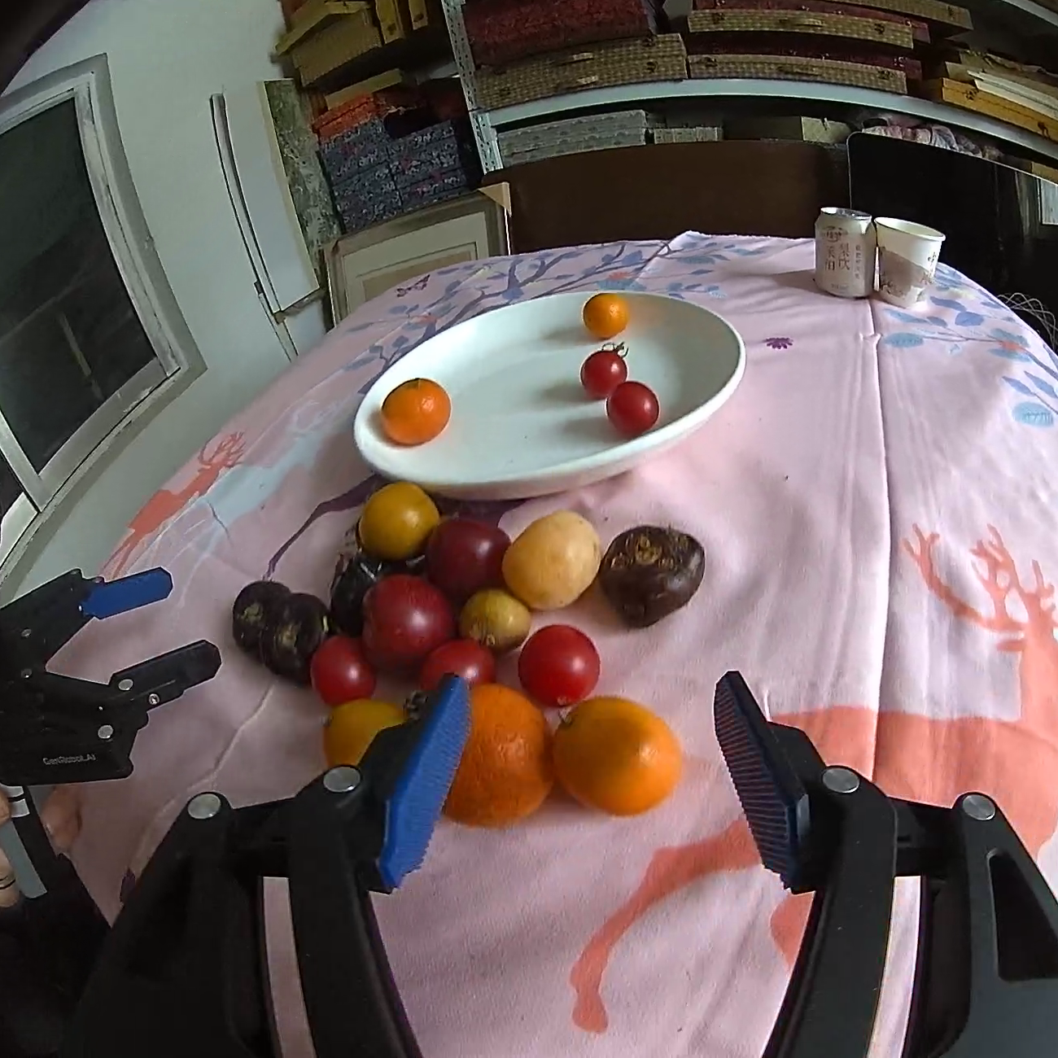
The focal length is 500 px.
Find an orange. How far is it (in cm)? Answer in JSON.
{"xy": [615, 754], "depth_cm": 13.3}
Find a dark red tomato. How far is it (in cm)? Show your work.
Pixel: (633, 405)
Edge pixels: (614, 426), (650, 390)
Size in pixels = sqrt((650 - 614)^2 + (426 - 390)^2) = 51 px
Actual size: about 2.8 cm
Distance from the camera = focal length * actual size / size in pixels = 500 * 2.8 / 51 = 27.5 cm
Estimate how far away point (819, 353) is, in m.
0.330
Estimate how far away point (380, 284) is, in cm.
124.9
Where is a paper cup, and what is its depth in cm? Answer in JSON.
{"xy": [909, 247], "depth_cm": 33.4}
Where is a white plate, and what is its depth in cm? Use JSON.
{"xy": [525, 431], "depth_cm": 30.2}
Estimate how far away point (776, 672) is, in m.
0.172
